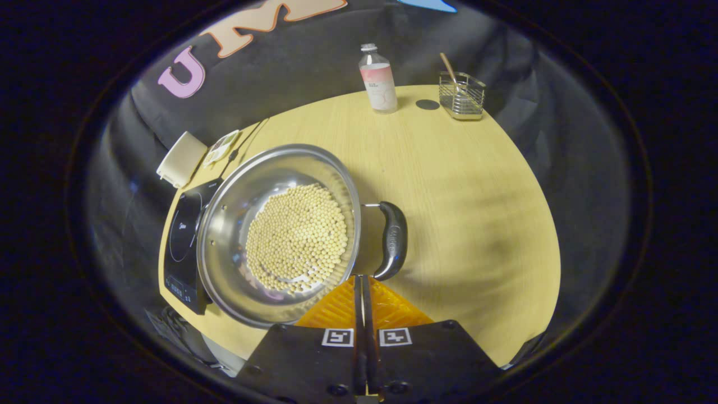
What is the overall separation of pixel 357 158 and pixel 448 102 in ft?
0.804

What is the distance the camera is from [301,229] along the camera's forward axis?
0.836ft

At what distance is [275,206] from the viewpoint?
0.920ft

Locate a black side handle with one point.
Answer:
(392, 239)

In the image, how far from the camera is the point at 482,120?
0.287 metres

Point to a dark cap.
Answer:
(427, 104)

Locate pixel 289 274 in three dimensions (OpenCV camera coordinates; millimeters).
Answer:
(-100, 109, 227)

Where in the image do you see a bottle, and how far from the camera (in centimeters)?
(377, 78), 26.7 centimeters

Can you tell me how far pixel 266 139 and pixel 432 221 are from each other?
0.474 m

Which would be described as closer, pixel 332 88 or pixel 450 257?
pixel 450 257

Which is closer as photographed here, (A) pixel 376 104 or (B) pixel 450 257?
(B) pixel 450 257

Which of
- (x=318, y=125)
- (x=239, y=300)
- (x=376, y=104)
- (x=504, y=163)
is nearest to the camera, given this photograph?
(x=239, y=300)

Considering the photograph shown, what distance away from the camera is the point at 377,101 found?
12.80 inches

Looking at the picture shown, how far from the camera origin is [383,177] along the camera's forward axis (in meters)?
0.277

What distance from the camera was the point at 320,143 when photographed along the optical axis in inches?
14.03

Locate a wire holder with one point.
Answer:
(461, 94)

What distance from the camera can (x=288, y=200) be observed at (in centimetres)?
27.9

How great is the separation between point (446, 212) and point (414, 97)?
1.172ft

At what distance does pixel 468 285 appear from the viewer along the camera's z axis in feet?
0.571

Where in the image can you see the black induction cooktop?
(182, 235)

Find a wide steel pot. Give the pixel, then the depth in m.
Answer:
(224, 224), 0.253 m

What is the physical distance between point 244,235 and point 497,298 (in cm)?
40.5

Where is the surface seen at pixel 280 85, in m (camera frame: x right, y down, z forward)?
(-0.236, -0.410, 0.387)
